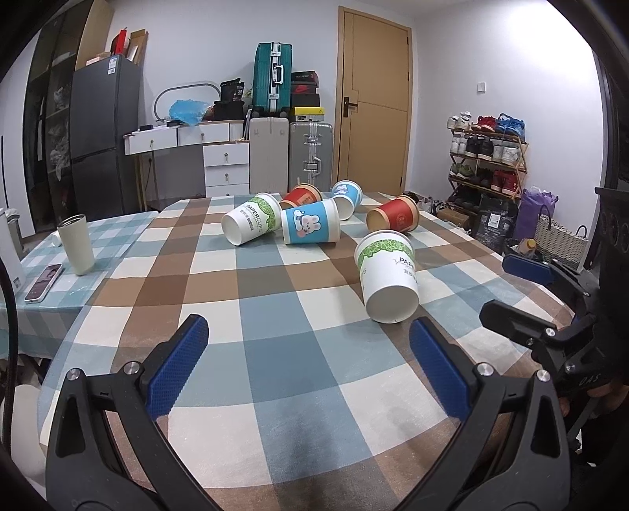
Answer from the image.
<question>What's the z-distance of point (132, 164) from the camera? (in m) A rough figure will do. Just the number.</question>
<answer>1.7</answer>
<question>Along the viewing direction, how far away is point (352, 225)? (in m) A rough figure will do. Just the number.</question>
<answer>0.5</answer>
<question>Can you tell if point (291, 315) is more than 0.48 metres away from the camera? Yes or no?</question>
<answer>no</answer>
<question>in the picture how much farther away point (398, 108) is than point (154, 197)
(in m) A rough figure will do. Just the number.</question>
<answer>0.4</answer>
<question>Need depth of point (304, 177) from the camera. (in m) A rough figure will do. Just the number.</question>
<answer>1.9</answer>
